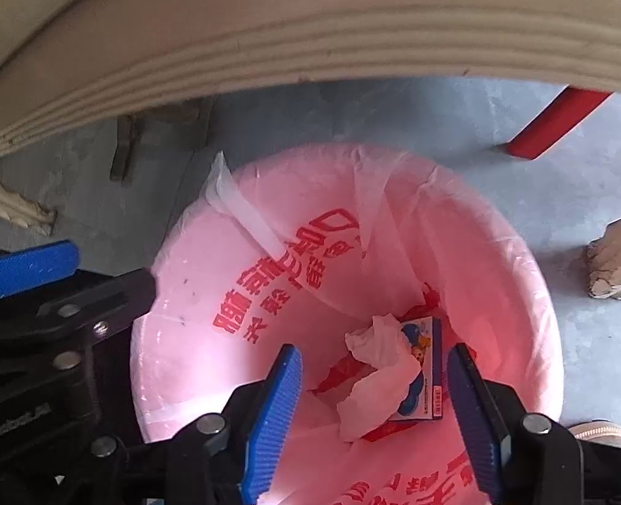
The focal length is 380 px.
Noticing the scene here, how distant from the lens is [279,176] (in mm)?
233

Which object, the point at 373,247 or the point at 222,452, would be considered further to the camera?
the point at 373,247

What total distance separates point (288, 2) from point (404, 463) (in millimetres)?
315

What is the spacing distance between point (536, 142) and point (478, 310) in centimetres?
28.3

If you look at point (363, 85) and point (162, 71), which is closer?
point (162, 71)

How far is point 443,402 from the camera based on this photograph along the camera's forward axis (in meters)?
0.334

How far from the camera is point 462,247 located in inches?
8.15

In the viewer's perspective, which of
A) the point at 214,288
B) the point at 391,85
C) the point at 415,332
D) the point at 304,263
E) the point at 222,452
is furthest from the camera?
the point at 391,85

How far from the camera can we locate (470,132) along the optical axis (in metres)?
0.473

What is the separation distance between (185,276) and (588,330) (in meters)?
0.427

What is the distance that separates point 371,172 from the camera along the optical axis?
0.678ft

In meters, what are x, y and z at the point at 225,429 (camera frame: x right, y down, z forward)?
(-0.021, 0.040, 0.079)

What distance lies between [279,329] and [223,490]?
0.298 meters

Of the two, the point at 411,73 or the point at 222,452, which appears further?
the point at 411,73

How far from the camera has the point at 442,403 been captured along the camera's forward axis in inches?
13.12

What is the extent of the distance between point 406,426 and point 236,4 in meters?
0.376

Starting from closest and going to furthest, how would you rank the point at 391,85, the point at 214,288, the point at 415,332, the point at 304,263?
1. the point at 214,288
2. the point at 304,263
3. the point at 415,332
4. the point at 391,85

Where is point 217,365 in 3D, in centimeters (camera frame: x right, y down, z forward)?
(-7.9, 9.1, 29.3)

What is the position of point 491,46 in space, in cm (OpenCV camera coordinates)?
(5.3, -6.5, 9.4)

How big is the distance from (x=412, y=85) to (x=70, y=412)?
1.917ft

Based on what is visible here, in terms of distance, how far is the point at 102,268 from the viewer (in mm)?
690

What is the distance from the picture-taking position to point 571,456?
0.176 feet

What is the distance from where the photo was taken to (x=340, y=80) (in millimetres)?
581
